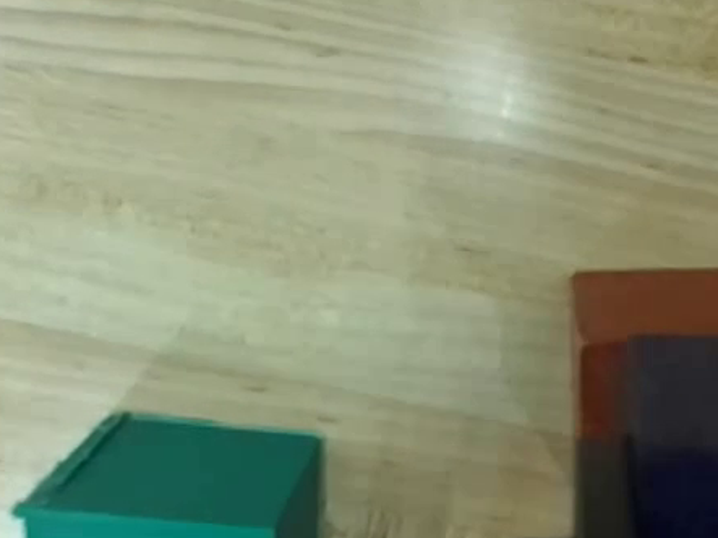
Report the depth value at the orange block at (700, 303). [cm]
21.6
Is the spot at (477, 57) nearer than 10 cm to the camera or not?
No
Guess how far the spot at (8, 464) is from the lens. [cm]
27.1
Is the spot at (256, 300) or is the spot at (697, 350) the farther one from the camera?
spot at (256, 300)
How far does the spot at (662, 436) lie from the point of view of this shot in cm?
13.6
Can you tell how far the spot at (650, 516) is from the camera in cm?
13.3
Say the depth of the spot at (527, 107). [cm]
23.5
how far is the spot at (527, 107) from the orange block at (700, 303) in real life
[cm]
5.2
